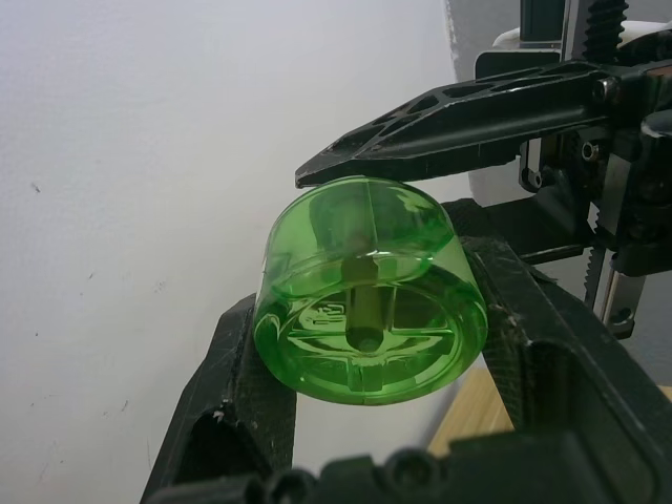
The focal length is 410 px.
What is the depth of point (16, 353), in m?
0.198
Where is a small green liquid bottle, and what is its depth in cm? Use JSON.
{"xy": [370, 314], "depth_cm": 7.3}
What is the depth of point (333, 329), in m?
0.075
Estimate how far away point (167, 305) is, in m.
0.270
